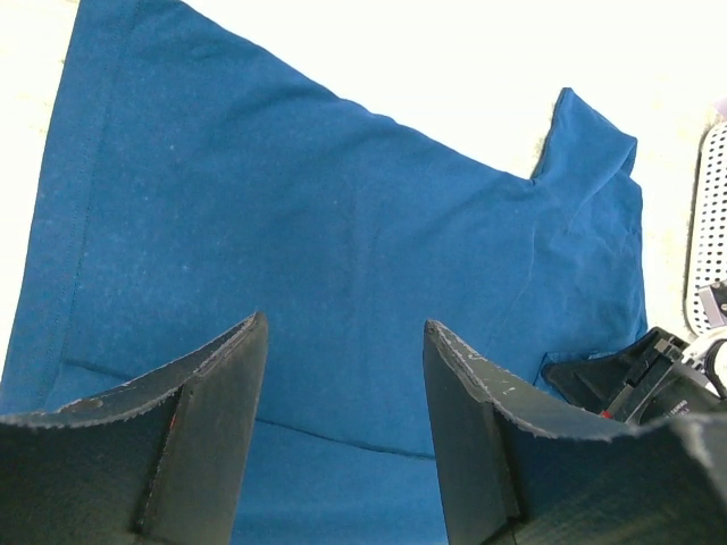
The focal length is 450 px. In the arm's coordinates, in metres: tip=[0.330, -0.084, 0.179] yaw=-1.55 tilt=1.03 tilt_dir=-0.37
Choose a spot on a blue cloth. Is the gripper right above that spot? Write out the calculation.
Blue cloth: pixel (216, 190)
Where the gripper would land: (221, 308)
Error right in the image ≈ -0.006 m
Error up in the image ≈ 0.076 m
Image right, in the arm's axes = (cos(yaw), sin(yaw)) = (cos(-1.55), sin(-1.55)) = (0.021, -1.000)
Image up, in the arm's axes = (-sin(yaw), cos(yaw)) = (1.000, 0.021)
Move = error right × image right + error up × image up = -0.006 × (0.021, -1.000) + 0.076 × (1.000, 0.021) = (0.076, 0.008) m
Goal = tip + move = (0.330, -0.084) + (0.076, 0.008) = (0.406, -0.076) m
Length of the move = √(0.076² + 0.008²) = 0.076 m
Lined up (within 0.02 m)? 0.076 ≥ 0.02, so no
